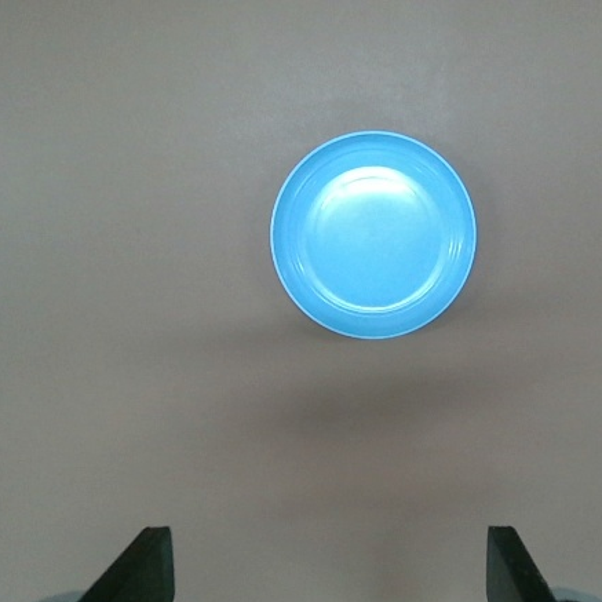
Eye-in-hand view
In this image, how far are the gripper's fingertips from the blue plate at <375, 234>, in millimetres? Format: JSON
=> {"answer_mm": 402}
